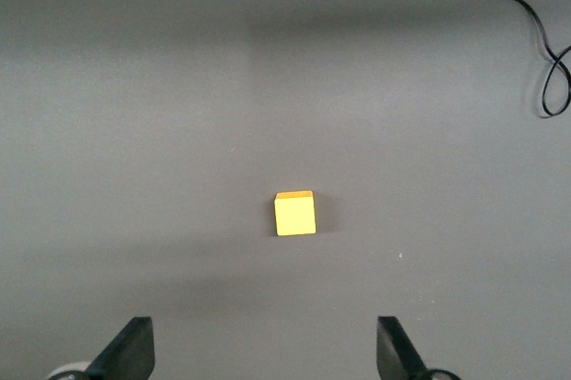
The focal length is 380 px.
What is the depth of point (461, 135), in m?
0.525
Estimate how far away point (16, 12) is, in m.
0.521
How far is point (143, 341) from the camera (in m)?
0.141
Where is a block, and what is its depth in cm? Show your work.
Location: (294, 206)
Endpoints: (275, 214), (314, 212)
Apparent size = sqrt((314 - 275)**2 + (214 - 212)**2) = 39 px
Physical size ~ 5.1 cm
Distance = focal length * physical size / apparent size = 380 * 5.1 / 39 = 49.7 cm
